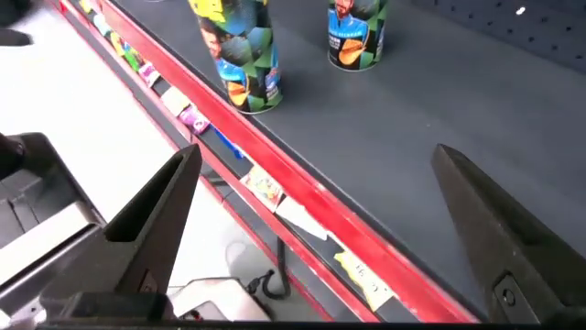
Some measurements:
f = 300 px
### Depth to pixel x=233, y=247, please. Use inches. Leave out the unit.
47.5

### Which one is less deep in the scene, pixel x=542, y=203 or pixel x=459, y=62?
pixel x=542, y=203

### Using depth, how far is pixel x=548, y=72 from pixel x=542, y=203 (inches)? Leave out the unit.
6.9

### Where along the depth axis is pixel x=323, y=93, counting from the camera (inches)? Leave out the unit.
13.7

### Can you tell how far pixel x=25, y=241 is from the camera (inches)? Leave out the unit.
16.1

